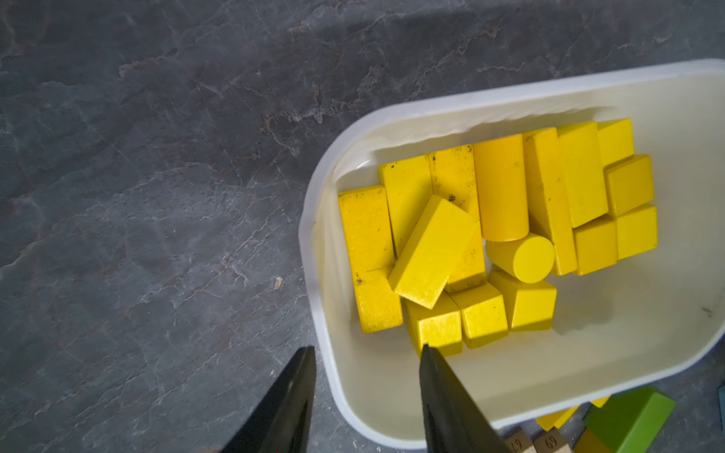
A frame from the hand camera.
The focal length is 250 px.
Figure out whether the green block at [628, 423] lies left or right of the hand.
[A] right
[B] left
A
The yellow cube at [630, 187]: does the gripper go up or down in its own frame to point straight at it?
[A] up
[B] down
A
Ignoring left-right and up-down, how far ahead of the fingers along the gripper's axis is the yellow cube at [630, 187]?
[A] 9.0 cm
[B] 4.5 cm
A
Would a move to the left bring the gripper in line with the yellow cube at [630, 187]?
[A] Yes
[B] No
B
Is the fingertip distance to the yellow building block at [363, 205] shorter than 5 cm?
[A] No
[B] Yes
A
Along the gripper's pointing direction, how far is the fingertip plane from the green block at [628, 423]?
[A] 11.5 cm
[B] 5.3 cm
B
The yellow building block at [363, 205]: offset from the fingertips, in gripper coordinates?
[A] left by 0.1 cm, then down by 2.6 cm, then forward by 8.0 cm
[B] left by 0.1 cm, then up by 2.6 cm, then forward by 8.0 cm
B
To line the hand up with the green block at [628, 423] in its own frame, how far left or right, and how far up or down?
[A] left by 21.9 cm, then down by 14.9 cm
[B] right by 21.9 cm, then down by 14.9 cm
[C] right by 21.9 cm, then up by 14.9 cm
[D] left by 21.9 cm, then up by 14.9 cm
B
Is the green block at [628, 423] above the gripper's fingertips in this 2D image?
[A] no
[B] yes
A
